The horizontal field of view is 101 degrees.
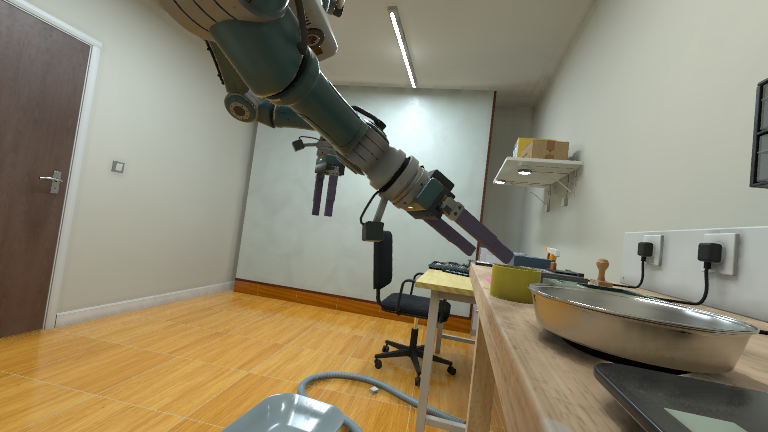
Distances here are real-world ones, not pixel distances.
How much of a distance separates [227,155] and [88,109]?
141.1 centimetres

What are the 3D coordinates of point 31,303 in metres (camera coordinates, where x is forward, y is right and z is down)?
(2.102, -2.317, 0.575)

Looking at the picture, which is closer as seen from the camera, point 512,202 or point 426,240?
point 426,240

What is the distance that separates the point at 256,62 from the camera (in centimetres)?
25.3

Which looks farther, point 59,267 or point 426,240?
point 426,240

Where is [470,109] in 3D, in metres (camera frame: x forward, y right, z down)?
(3.485, 0.942, -1.160)

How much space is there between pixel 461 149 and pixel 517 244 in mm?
1268

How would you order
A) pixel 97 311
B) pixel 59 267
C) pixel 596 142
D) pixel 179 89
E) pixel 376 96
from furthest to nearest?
pixel 376 96 > pixel 179 89 > pixel 97 311 > pixel 59 267 > pixel 596 142

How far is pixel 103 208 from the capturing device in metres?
2.457

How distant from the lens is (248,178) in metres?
4.045

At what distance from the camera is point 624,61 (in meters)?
1.539

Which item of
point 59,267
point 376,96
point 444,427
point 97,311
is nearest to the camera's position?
point 444,427

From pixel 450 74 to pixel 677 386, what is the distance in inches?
136.34

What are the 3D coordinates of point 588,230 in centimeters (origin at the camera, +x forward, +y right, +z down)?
(174.4, 111.5, 7.9)

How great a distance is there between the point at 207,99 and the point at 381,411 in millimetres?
3288

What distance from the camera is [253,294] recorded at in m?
3.807

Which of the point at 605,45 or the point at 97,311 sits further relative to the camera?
the point at 97,311

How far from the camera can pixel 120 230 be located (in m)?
2.598

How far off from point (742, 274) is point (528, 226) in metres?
2.845

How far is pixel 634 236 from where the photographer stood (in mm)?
1005

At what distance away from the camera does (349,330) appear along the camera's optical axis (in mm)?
2956

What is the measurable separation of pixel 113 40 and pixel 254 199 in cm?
192.3

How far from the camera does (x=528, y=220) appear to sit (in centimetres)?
336.8
